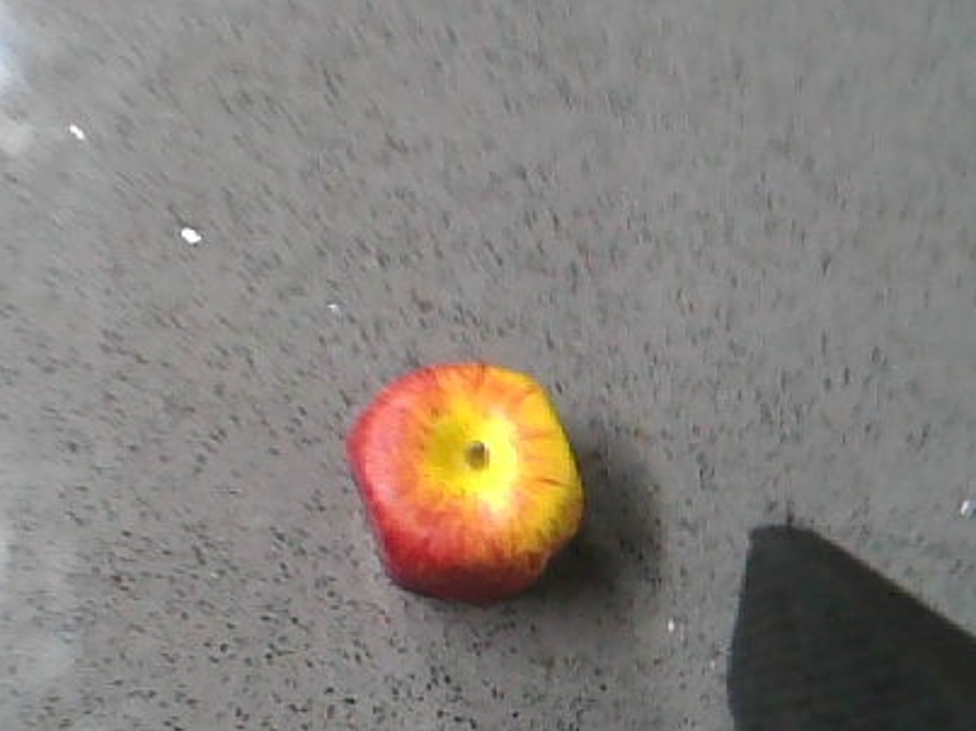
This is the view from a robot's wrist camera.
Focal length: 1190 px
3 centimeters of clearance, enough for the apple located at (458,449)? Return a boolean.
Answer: False
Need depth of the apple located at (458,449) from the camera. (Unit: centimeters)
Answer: 33
